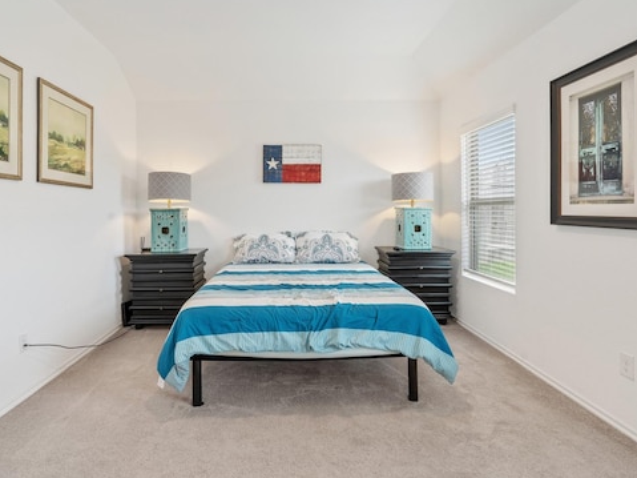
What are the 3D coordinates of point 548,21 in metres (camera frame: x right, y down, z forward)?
(1.55, -1.48, 2.49)

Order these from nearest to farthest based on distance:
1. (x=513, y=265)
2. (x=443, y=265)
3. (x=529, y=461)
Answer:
(x=529, y=461), (x=513, y=265), (x=443, y=265)

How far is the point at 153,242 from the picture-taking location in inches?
145

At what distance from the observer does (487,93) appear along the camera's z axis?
3.29m

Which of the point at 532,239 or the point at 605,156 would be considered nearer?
the point at 605,156

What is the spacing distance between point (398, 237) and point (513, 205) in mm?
1280

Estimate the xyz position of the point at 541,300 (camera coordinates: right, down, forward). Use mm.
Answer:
(1568, 424, 2690)

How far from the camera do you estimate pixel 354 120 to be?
4.24 meters

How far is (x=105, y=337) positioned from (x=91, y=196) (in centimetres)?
131

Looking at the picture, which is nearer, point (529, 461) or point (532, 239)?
point (529, 461)

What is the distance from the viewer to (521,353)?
2.90 metres

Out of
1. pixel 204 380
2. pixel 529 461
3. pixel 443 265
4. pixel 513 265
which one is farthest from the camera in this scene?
pixel 443 265

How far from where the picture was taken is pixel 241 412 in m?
2.15

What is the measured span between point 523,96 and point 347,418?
2.63 meters

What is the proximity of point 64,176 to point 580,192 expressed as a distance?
3591mm

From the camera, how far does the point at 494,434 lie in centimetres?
201

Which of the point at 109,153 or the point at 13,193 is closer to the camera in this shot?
the point at 13,193

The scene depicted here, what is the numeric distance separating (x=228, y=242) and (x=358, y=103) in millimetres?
2251

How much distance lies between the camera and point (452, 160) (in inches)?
158

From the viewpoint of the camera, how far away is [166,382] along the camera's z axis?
2.25 m

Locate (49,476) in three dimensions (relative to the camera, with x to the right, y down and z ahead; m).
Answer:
(-1.21, 1.06, 1.59)

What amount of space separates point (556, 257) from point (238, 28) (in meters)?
3.06

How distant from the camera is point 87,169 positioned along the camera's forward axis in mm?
2978
